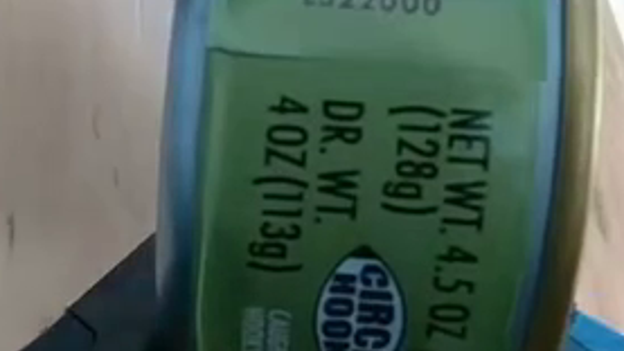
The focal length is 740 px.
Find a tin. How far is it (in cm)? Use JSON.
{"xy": [375, 127], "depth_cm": 6.0}
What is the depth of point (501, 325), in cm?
6.2
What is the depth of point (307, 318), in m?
0.064
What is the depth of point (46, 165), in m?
0.152
